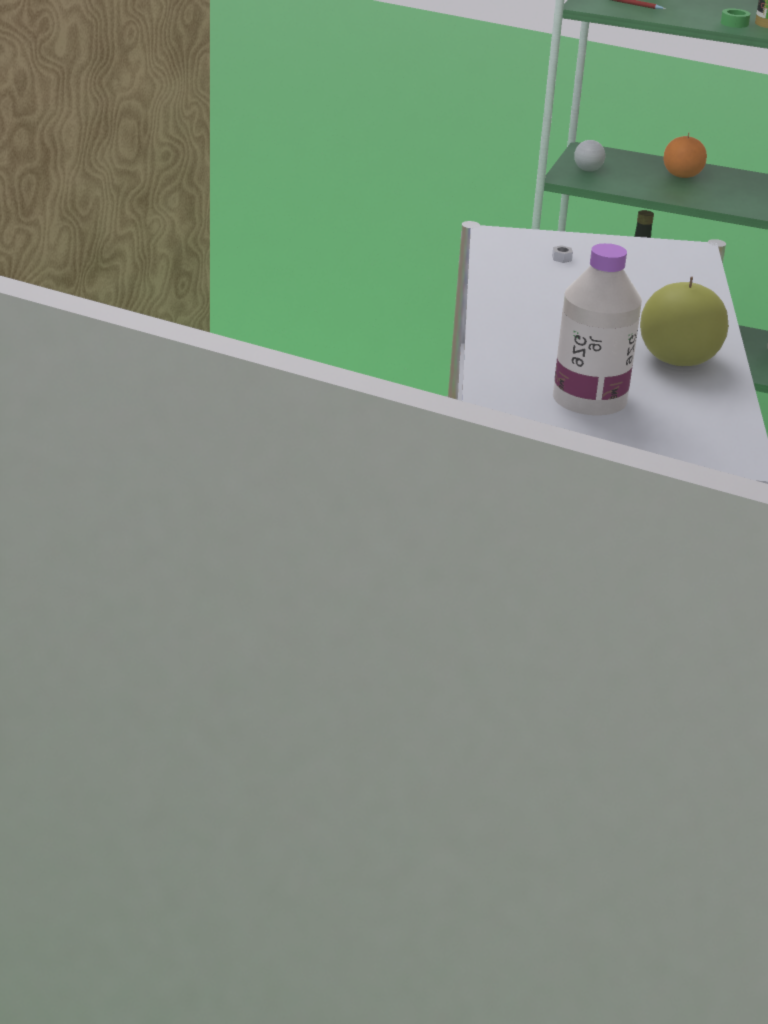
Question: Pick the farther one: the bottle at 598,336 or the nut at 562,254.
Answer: nut

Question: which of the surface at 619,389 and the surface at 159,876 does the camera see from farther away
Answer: surface at 619,389

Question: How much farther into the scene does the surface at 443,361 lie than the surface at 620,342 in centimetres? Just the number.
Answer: 245

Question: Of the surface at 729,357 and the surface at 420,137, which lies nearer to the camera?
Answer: surface at 729,357

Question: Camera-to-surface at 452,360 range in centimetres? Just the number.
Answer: 193

